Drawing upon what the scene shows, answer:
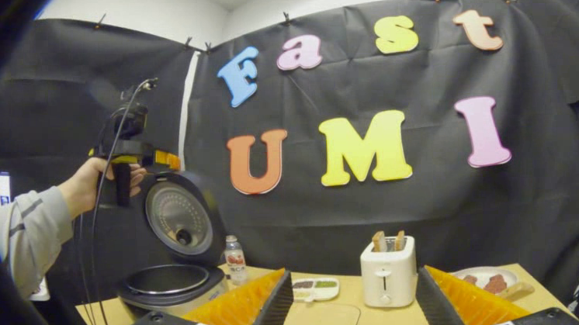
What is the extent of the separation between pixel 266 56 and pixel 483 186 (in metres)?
1.167

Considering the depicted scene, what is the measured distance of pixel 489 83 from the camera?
0.691 meters

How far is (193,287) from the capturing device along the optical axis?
15.26 inches

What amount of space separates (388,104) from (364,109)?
0.102 meters

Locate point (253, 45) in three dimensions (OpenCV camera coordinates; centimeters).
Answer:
(-22.8, -70.2, 119.1)

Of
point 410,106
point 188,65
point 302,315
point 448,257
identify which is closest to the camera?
point 302,315

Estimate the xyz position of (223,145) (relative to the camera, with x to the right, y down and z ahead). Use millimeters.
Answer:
(-320, -93, 1158)

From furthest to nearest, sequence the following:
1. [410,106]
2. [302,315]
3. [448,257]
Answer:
[410,106]
[448,257]
[302,315]

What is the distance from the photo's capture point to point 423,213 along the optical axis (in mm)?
754

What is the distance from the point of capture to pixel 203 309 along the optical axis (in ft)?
0.309

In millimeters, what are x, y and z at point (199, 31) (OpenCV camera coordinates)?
(-812, -1201, 1690)

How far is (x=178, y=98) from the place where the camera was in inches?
46.04

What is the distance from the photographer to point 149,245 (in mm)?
980

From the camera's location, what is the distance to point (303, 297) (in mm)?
590

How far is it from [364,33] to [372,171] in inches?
29.82

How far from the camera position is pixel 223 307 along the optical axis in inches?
3.86

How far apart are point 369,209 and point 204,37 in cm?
192.4

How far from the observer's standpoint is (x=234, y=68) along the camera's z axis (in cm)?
121.1

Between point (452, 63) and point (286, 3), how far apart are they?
141.4 cm

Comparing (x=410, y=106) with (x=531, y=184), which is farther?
(x=410, y=106)

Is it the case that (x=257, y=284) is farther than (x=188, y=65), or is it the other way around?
(x=188, y=65)

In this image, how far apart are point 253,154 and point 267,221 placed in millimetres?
327

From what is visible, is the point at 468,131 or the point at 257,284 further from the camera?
the point at 468,131
